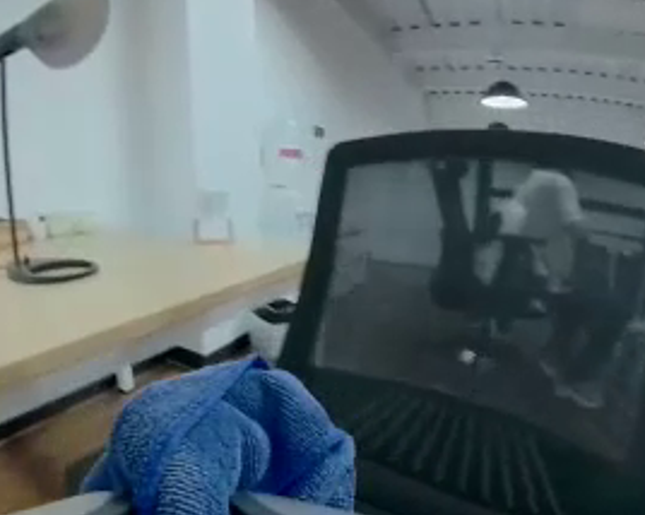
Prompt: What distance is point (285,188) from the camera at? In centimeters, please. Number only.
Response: 223.4

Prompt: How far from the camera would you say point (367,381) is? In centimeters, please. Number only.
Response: 46.5

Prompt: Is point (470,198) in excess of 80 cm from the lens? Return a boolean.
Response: false

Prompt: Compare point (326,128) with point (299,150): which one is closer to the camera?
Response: point (299,150)

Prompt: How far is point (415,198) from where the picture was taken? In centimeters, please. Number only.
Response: 49.9

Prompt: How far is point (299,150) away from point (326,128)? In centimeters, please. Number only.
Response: 99.2

